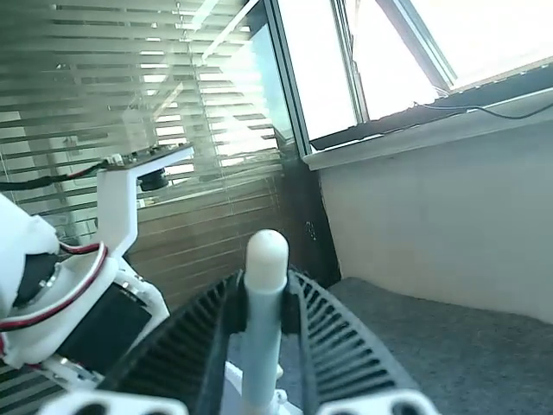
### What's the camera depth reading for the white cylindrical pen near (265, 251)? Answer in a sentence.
It's about 4.7 inches away.

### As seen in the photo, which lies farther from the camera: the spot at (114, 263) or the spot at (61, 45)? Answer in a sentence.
My answer is the spot at (61, 45).

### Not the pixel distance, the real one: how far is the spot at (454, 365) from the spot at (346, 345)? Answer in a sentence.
They're about 16.6 inches apart.

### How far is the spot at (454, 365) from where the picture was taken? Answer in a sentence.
That's 17.6 inches.

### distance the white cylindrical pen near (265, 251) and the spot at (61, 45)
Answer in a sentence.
My estimate is 26.9 inches.

